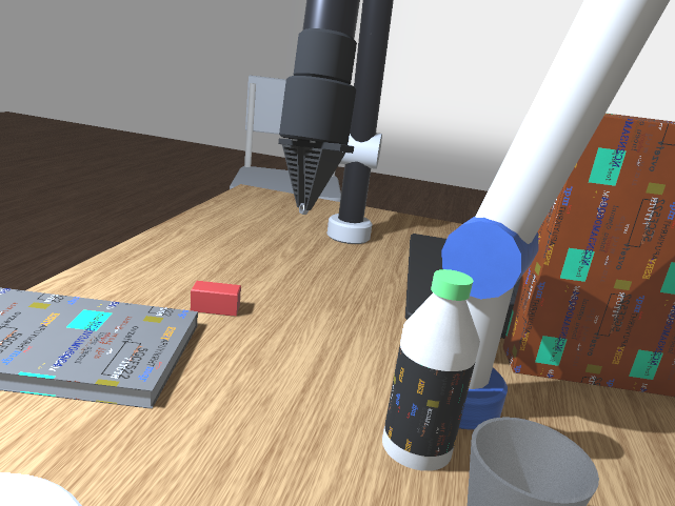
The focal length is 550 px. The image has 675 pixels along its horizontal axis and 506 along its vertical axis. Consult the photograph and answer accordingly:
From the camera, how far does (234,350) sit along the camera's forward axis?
23.25 inches

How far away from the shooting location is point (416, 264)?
0.88 m

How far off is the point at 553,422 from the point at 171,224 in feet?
2.24

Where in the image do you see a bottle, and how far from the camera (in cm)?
[432,376], 42.3 cm

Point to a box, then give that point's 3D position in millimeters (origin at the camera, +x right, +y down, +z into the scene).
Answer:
[636, 260], at (305, 8, 567)

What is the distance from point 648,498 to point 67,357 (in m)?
0.53

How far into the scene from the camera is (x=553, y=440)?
0.40 meters

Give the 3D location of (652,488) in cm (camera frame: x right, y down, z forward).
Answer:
(26.8, 20.1, 47.0)

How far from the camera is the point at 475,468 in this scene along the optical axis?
1.188ft

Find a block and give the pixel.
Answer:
(215,298)

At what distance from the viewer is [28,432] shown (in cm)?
43.4

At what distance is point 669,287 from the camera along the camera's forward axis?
0.57 metres

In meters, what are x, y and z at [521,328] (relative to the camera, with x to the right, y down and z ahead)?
(0.205, 0.085, 0.615)

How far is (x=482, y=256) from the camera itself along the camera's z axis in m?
0.46

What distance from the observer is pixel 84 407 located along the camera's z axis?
0.47 metres

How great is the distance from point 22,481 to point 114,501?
0.208 ft
